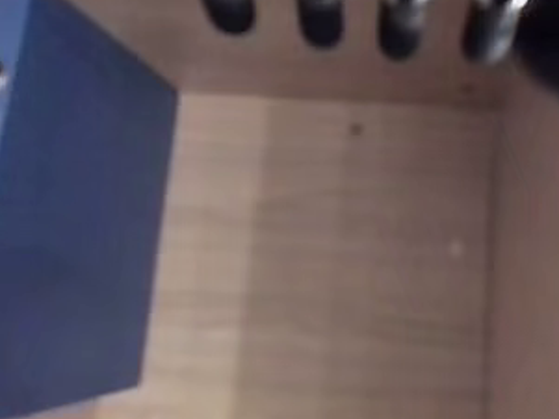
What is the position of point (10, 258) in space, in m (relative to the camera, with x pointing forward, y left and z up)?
(0.404, 0.168, -0.030)

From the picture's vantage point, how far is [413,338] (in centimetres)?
50.1

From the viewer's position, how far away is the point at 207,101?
577 mm

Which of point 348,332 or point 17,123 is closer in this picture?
point 17,123

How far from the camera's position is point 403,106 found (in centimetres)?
53.1

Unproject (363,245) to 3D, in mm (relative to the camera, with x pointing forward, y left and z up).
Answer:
(524, -78, -33)

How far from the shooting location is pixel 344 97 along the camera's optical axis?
539mm

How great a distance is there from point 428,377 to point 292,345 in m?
0.125

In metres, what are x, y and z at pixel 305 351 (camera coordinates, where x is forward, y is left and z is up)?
(0.520, -0.025, -0.127)

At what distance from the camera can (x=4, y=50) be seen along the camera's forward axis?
397 millimetres

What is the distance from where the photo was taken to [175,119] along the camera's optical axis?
22.76 inches

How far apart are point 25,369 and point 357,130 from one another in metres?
0.325

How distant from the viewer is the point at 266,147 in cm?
55.6

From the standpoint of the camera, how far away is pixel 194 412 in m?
0.531

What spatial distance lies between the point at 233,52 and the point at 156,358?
28.2 centimetres

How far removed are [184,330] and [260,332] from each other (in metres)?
0.070

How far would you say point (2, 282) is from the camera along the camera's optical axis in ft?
1.306

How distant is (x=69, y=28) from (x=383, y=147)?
274mm

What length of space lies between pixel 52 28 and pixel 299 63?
0.180 meters
